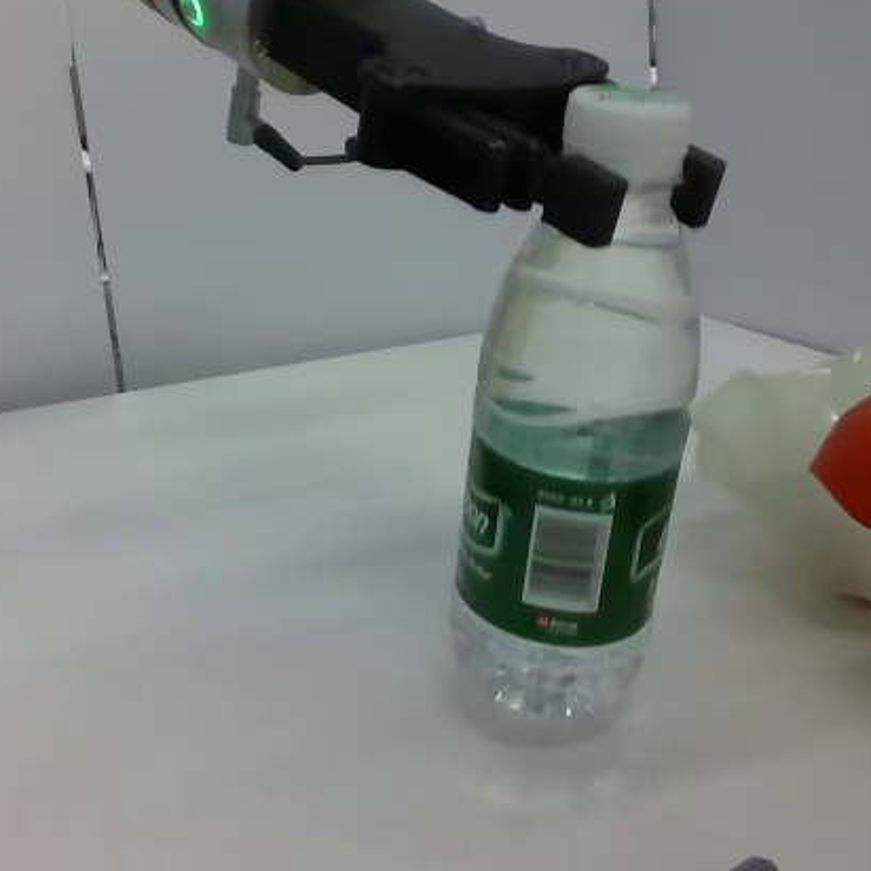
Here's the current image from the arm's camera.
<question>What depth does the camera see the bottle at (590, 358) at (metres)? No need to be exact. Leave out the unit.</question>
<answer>0.34</answer>
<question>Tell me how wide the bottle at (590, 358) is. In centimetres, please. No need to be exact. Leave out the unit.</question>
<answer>6</answer>
